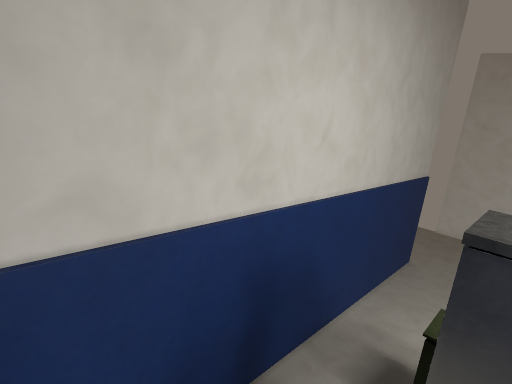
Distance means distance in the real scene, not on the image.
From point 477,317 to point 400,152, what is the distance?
3.477m

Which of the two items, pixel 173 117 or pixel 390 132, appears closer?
pixel 173 117

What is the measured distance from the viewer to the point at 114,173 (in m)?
1.647

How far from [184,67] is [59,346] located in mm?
1466

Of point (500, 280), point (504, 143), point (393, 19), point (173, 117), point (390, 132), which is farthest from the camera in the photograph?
point (504, 143)

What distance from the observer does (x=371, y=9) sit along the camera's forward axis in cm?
309.8

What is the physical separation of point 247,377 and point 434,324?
1588 millimetres

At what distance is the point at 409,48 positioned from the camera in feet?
13.002

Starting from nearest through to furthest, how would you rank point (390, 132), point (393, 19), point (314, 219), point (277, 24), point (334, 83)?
point (277, 24) → point (334, 83) → point (314, 219) → point (393, 19) → point (390, 132)

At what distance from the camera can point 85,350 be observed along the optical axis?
1.715 m

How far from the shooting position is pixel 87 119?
1495 mm

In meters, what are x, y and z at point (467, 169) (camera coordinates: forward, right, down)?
(7.699, 4.663, -0.496)

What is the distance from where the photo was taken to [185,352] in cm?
227.8

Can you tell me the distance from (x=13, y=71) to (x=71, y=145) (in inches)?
13.14

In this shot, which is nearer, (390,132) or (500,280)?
(500,280)

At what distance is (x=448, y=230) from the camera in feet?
26.453

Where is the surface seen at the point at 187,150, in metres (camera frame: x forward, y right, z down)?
(1.939, -0.380, -0.230)

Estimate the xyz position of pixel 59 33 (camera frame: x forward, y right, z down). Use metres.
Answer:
(1.339, -0.754, -0.608)

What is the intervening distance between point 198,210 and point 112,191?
573 millimetres

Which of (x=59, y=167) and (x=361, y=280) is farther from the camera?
(x=361, y=280)

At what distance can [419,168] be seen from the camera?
5.422 metres

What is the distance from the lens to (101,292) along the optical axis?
1704 millimetres

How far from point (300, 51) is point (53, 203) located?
1867 millimetres
